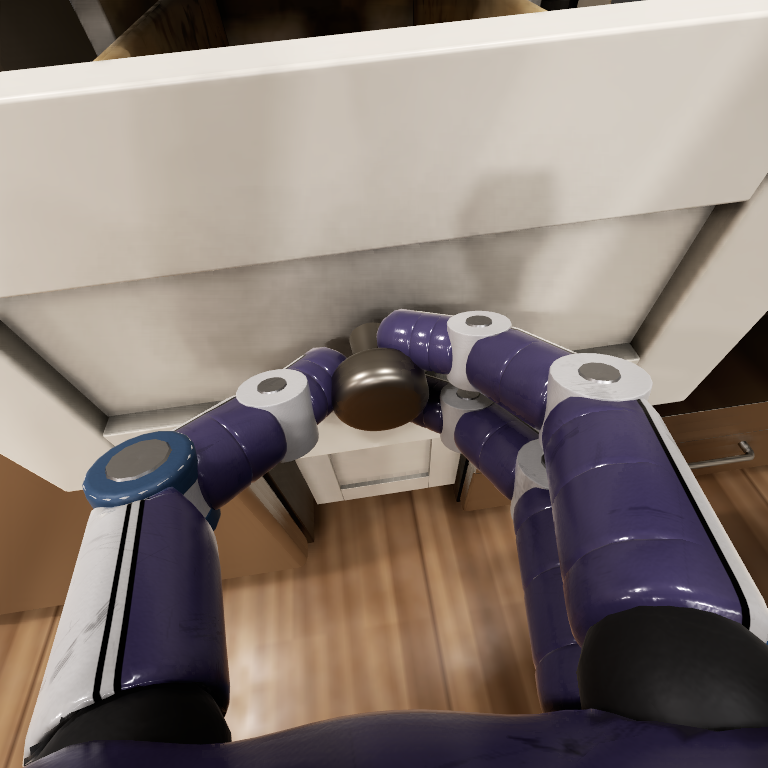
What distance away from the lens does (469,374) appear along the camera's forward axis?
0.098m

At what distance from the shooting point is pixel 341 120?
0.261ft

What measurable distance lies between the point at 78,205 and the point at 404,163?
0.232ft

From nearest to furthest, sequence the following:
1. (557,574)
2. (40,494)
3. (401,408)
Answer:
(557,574)
(401,408)
(40,494)

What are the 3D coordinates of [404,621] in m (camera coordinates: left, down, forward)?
(-0.040, 0.466, 0.784)

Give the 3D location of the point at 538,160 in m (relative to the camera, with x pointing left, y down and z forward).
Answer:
(-0.035, -0.051, 0.091)

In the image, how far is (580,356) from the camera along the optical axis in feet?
0.268

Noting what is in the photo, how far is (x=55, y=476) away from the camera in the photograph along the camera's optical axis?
0.552 ft

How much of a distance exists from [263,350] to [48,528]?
0.537 m

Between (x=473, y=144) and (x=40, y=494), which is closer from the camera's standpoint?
(x=473, y=144)

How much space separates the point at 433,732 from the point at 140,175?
10.3 cm

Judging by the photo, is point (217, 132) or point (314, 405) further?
point (314, 405)

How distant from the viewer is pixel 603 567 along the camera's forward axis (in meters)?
0.045

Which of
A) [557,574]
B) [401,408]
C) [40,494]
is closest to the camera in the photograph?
[557,574]

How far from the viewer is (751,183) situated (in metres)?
0.103

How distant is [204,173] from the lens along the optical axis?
0.084m

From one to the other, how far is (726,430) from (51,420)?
89.9 centimetres

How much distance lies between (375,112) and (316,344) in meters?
0.076

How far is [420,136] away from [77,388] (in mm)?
141

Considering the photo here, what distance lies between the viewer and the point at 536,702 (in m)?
0.698

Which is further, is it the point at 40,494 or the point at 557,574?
the point at 40,494

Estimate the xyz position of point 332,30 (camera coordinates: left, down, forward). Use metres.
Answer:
(0.063, -0.435, 0.491)

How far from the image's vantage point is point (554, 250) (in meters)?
0.122
